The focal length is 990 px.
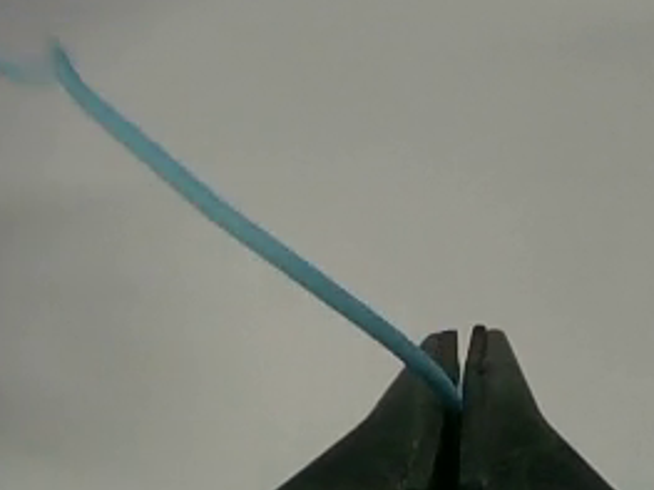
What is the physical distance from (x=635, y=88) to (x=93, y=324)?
1.059ft

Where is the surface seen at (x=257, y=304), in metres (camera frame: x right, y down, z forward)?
(-0.033, 0.029, 0.500)

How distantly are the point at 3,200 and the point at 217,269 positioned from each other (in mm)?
199

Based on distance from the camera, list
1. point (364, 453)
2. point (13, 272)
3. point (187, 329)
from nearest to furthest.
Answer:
1. point (364, 453)
2. point (187, 329)
3. point (13, 272)

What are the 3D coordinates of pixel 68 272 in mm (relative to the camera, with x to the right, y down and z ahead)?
(-145, 15, 595)

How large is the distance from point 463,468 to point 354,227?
1.270 ft

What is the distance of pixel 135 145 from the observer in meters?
0.576

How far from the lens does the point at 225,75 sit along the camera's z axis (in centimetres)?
56.8

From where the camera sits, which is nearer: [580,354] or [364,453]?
[364,453]

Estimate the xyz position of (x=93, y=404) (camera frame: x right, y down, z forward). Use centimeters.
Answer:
(-12.1, 8.4, 54.9)

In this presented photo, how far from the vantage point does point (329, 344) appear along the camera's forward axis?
46.6cm

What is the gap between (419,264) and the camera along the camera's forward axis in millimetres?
448

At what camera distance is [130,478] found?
1.691 ft

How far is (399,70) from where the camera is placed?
1.612ft

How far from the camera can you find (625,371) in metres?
0.373

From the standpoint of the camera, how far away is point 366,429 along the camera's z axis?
0.344 feet

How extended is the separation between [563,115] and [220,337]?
8.04 inches

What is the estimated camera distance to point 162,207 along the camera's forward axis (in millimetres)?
564

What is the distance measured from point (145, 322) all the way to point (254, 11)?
183 mm

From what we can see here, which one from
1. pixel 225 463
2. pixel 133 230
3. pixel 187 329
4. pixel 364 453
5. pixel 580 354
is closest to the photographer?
pixel 364 453

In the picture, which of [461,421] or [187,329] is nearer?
[461,421]

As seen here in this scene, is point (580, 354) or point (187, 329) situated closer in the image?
point (580, 354)

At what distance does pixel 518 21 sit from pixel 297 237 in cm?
15.1
